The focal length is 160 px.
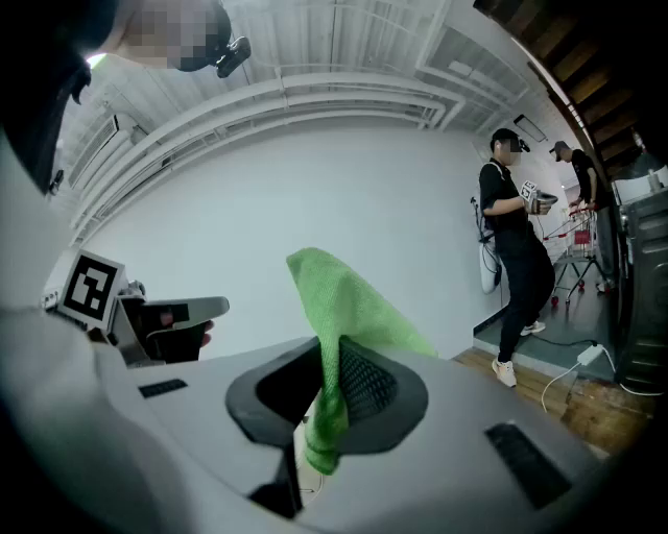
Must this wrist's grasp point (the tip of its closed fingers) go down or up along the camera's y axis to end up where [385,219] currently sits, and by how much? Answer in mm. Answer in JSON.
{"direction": "up", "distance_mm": 407}

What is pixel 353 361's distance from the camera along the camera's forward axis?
0.08 meters

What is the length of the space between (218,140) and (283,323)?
1834 millimetres

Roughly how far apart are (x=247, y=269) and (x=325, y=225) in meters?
0.68

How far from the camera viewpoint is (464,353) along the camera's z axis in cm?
109.1

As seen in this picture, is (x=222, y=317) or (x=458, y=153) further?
(x=458, y=153)

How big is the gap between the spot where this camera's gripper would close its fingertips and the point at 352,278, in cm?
4.6

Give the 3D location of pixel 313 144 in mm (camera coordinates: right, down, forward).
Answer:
(-193, -1125, 1286)

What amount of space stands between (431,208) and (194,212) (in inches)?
86.20

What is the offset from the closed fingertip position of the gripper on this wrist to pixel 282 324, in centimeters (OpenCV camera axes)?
(-37.2, 40.5, 97.4)

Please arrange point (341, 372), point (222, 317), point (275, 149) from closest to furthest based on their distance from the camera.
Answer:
point (341, 372), point (222, 317), point (275, 149)

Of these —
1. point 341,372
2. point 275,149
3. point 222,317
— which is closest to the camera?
point 341,372

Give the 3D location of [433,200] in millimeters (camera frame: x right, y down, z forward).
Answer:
(943, -586, 1290)

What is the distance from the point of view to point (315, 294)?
107 millimetres

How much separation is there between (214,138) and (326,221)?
1466 mm

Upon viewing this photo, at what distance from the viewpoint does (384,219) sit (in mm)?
1231

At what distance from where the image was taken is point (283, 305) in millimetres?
1099

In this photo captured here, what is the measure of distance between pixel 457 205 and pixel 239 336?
7.555ft

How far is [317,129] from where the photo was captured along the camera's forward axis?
4.310 ft

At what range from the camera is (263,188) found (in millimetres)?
1202

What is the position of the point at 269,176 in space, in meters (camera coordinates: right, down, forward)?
(-0.558, -0.749, 1.218)

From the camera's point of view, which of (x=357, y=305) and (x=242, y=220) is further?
(x=242, y=220)

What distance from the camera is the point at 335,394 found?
9.1 centimetres

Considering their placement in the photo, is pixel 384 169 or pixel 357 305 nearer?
pixel 357 305

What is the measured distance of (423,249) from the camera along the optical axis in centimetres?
121.5

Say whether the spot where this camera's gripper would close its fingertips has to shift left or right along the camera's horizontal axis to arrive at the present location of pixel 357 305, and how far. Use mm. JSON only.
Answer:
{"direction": "right", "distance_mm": 24}

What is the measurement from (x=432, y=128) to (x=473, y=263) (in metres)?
1.74
